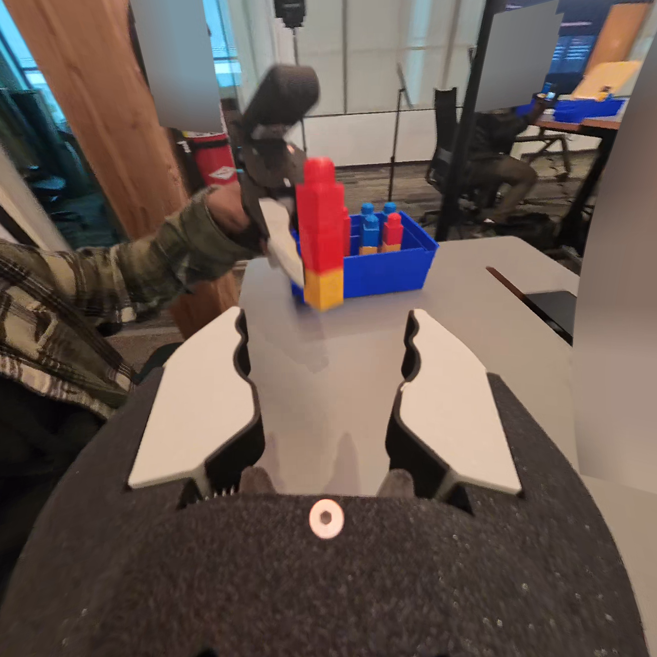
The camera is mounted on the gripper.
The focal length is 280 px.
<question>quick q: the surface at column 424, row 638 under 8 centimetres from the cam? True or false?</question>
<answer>true</answer>
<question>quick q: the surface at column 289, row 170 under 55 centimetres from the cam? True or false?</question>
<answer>true</answer>
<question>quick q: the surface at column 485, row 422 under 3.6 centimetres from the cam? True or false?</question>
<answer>false</answer>
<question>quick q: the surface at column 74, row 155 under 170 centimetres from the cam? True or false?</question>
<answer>false</answer>
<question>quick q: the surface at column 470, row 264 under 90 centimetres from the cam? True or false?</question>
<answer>true</answer>
